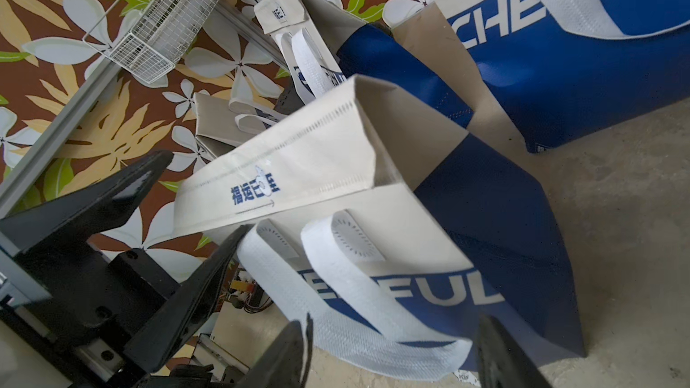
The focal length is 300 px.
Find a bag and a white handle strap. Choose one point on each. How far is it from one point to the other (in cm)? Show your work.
Bag: at (366, 172), depth: about 11.0 cm
White handle strap: at (342, 336), depth: about 18.1 cm
Gap in the image plane: about 9.6 cm
Depth gap = 18.1 - 11.0 = 7.1 cm
Straight-line distance = sqrt(gap in the image plane^2 + depth gap^2) = sqrt(9.6^2 + 7.1^2) = 11.9 cm
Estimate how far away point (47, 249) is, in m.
0.168
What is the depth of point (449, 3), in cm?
23.1
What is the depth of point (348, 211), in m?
0.125
